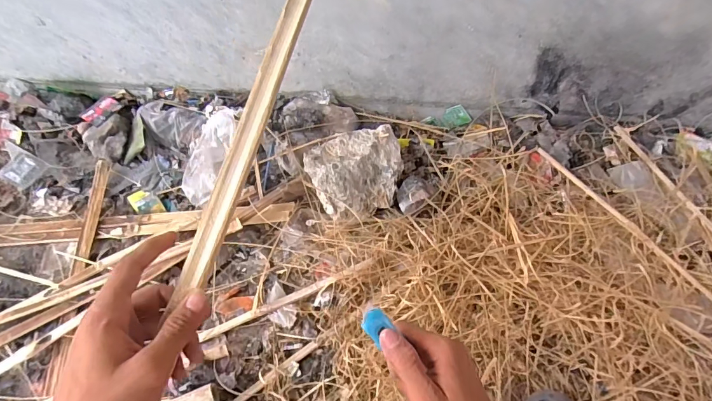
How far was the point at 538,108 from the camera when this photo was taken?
1.055m

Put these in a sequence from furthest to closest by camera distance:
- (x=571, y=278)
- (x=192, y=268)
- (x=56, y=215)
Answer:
(x=56, y=215), (x=571, y=278), (x=192, y=268)

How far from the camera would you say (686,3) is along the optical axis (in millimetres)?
806

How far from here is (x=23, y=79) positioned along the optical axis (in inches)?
40.91

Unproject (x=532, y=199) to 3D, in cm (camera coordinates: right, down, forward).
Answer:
(41.5, -0.2, 95.2)

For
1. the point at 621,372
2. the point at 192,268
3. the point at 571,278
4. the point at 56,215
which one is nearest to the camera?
the point at 192,268

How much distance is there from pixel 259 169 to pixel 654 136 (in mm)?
1027

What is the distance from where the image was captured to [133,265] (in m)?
0.309

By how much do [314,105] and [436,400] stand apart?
832 millimetres

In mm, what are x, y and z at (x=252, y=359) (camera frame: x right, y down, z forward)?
(-191, 292, 743)

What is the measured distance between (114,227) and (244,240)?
287 mm

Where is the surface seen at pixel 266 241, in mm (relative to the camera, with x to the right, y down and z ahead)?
(-200, 92, 900)

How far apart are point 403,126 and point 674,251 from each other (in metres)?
0.673

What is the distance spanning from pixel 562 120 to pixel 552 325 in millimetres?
562

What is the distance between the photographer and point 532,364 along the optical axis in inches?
29.36

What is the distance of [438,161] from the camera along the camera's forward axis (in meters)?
0.966

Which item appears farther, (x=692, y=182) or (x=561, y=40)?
(x=692, y=182)

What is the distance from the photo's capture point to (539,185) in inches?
38.51

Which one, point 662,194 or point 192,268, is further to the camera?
point 662,194

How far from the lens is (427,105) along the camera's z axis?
106.5 cm

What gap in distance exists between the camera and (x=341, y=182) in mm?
870

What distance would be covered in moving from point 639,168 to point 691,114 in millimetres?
234

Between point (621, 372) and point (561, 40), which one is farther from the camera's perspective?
point (561, 40)
